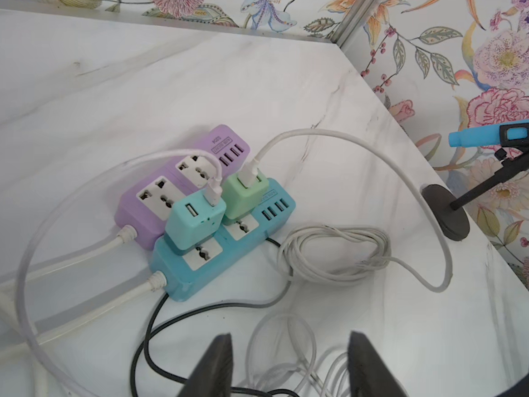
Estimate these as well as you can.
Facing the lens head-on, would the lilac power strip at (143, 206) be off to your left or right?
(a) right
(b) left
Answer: a
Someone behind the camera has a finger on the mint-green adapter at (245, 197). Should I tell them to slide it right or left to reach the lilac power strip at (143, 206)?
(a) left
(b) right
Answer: a
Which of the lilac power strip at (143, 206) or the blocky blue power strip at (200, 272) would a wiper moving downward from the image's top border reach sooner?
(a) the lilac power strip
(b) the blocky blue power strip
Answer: a
